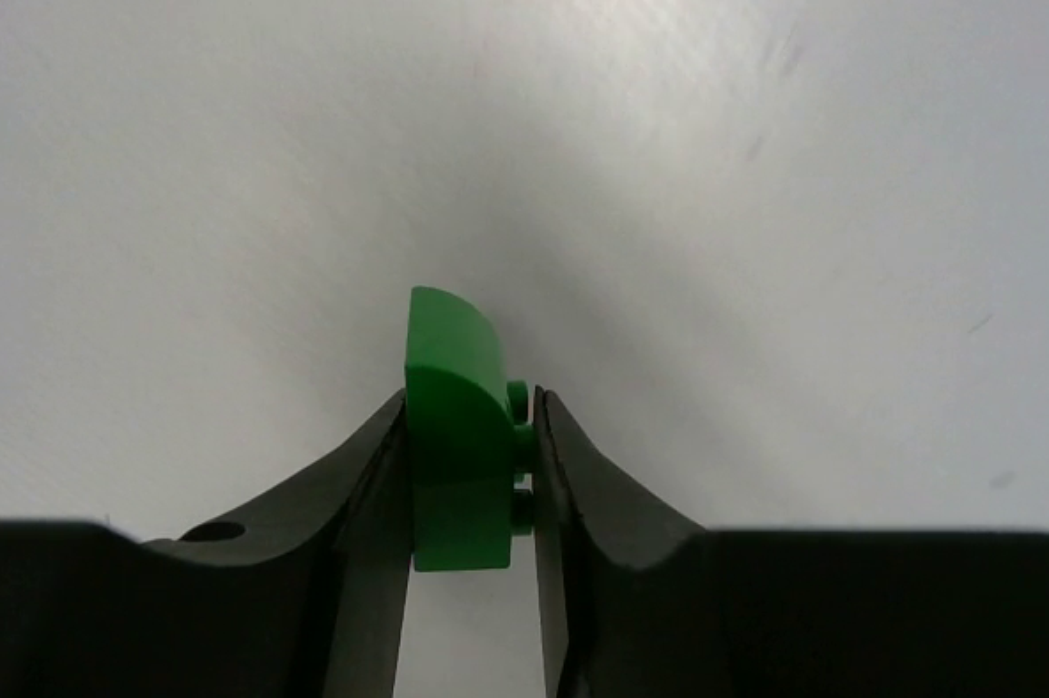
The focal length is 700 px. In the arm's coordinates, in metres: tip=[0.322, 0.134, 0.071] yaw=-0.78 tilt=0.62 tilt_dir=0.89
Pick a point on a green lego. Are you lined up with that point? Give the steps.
Green lego: pixel (458, 408)
Going straight down, the gripper lands at: (477, 406)
Offset right in the image: about -0.001 m
Offset up in the image: about 0.008 m
Image right, in the arm's axes = (cos(yaw), sin(yaw)) = (cos(-0.78), sin(-0.78)) = (0.711, -0.703)
Image up, in the arm's axes = (-sin(yaw), cos(yaw)) = (0.703, 0.711)
Move = offset right * image right + offset up * image up = -0.001 * (0.711, -0.703) + 0.008 * (0.703, 0.711) = (0.005, 0.006) m
New position = tip + move = (0.322, 0.134) + (0.005, 0.006) = (0.327, 0.140) m
Distance to move = sqrt(0.005^2 + 0.006^2) = 0.008 m
Lined up (within 0.02 m)? 0.008 < 0.02, so yes
